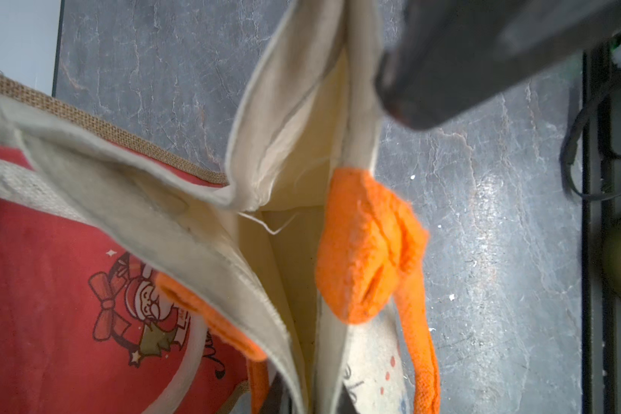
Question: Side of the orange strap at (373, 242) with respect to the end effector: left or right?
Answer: right

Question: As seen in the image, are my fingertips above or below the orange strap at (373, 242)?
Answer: below

